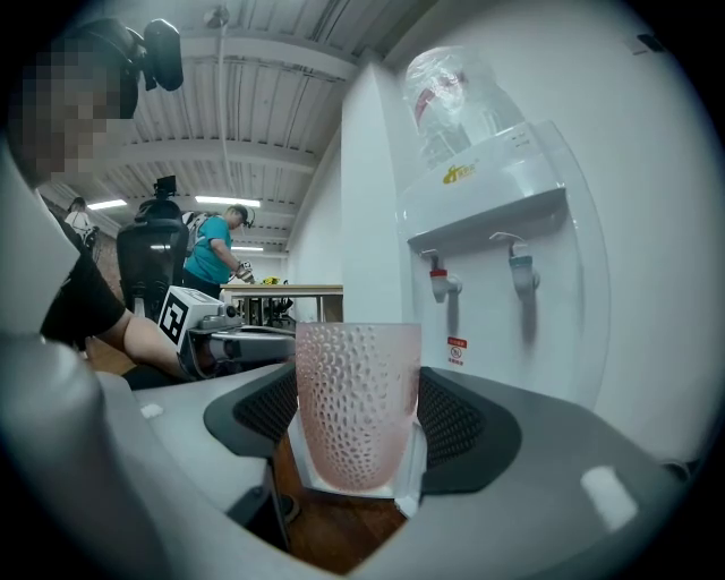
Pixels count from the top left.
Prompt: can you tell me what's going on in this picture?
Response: a gripper is around a pink textured cup near a white water dispenser, with people and a table in the background of a workshop-like room.

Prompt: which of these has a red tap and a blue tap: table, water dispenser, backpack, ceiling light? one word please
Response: dispenser

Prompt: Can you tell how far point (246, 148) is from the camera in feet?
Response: roughly 5.6 feet

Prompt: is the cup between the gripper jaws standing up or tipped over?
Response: it's standing upright.

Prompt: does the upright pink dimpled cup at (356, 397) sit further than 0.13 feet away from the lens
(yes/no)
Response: yes

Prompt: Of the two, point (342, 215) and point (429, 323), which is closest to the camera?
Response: point (429, 323)

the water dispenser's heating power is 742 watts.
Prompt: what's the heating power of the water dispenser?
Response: 742 watts

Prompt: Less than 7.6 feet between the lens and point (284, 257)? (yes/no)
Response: no

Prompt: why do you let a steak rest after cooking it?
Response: resting helps the meat hold onto its juices when you cut it.

